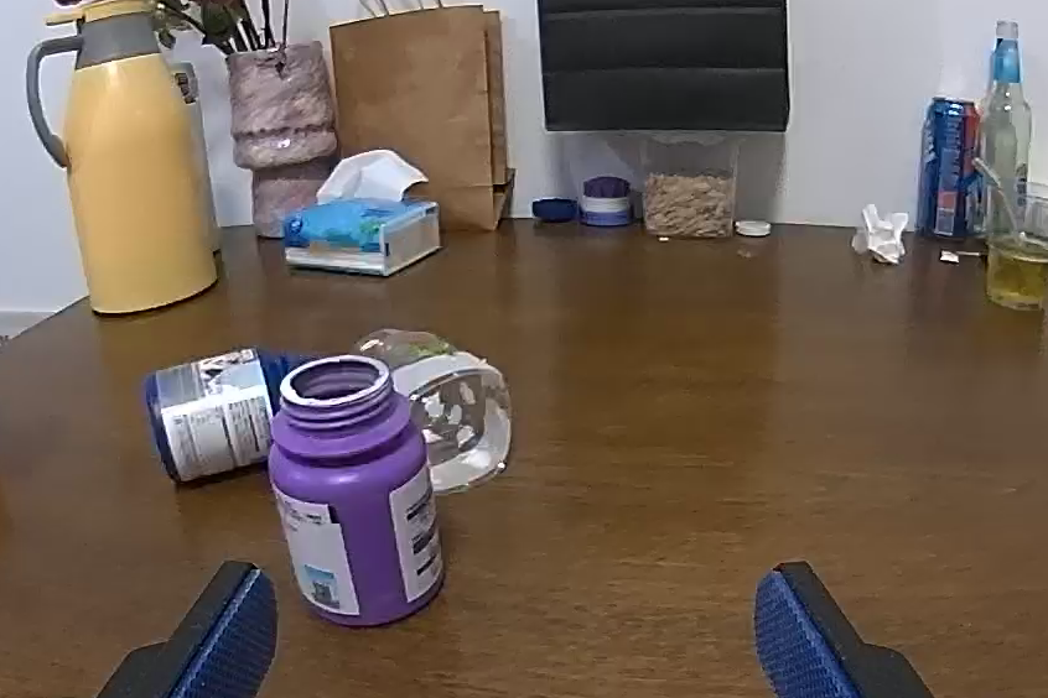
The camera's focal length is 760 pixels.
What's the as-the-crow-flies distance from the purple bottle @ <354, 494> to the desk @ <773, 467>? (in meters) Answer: 0.223 meters
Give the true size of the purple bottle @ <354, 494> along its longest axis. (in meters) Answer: 0.108 meters
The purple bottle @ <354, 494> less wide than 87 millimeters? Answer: yes
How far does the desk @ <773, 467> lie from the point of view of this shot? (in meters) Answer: 0.379 meters
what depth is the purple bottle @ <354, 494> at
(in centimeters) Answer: 26.4 centimeters
